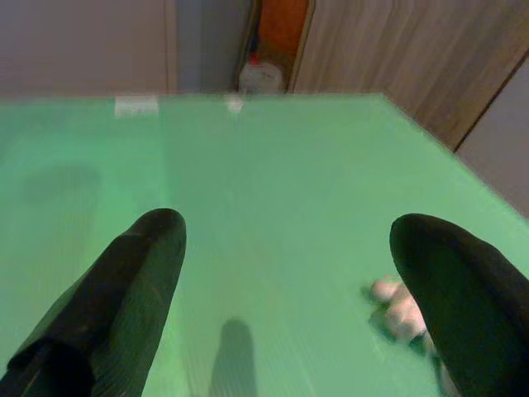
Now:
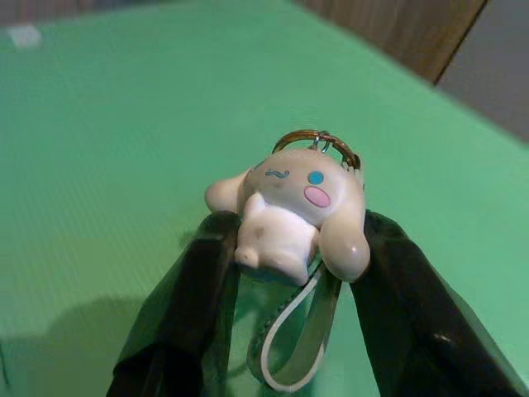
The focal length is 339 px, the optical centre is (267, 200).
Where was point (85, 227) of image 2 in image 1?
[251, 207]
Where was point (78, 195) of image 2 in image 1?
[243, 191]
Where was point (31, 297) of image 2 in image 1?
[235, 236]
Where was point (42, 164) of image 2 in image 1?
[218, 172]
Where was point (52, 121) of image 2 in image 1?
[216, 150]
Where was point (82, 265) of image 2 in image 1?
[255, 225]
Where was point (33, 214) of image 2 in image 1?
[222, 197]
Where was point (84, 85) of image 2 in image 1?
[227, 130]
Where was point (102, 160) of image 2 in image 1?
[250, 174]
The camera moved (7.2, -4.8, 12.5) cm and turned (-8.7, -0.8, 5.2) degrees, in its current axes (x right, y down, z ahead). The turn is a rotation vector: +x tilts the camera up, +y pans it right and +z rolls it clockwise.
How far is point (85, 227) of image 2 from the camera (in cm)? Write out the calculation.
In image 1: (251, 207)
Lens distortion: small
Corrected for the turn = (251, 207) rotated by (8.7, 0.8, -5.2) degrees = (254, 157)
Shift in x = 254 − 85 = 169 px
Pixels from centre = 254 − 267 = -13 px
Depth = (focal length × move right − pixels from centre × move ahead) / shift = (339 × 7.2 − (-13) × 12.5) / 169 = (2440.8 − (-162.5)) / 169 = 2603.3 / 169 = 15.4 cm
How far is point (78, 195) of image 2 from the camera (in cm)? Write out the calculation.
In image 1: (243, 191)
Lens distortion: small
Corrected for the turn = (243, 191) rotated by (8.7, 0.8, -5.2) degrees = (244, 141)
Shift in x = 244 − 78 = 166 px
Pixels from centre = 244 − 267 = -23 px
Depth = (focal length × move right − pixels from centre × move ahead) / shift = (339 × 7.2 − (-23) × 12.5) / 166 = (2440.8 − (-287.5)) / 166 = 2728.3 / 166 = 16.4 cm
